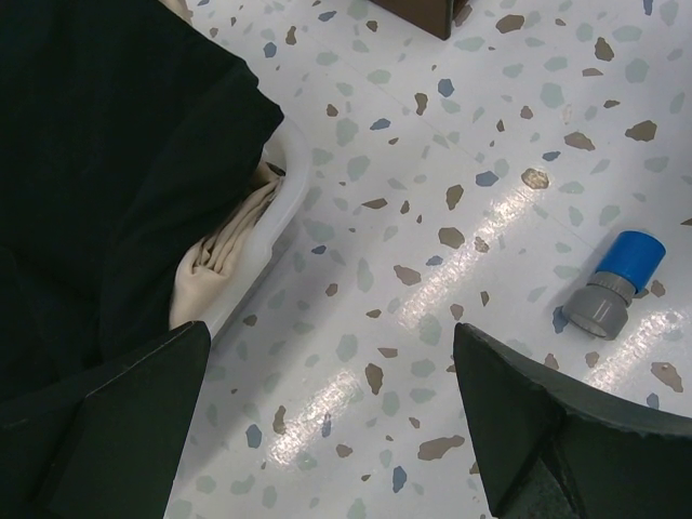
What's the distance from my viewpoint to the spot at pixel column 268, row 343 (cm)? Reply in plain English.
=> The camera sees the spot at pixel column 268, row 343 at a depth of 30.8 cm.
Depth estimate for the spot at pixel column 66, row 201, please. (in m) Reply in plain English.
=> The spot at pixel column 66, row 201 appears at a camera distance of 0.213 m.
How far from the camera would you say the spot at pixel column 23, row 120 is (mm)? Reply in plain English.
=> The spot at pixel column 23, row 120 appears at a camera distance of 208 mm.
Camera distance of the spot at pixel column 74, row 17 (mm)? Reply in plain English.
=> Measured from the camera, the spot at pixel column 74, row 17 is 204 mm away.
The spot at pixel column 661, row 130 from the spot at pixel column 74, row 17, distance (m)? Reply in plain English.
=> As the crow flies, the spot at pixel column 661, row 130 to the spot at pixel column 74, row 17 is 0.356 m.
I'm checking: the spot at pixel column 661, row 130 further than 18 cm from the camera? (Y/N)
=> Y.
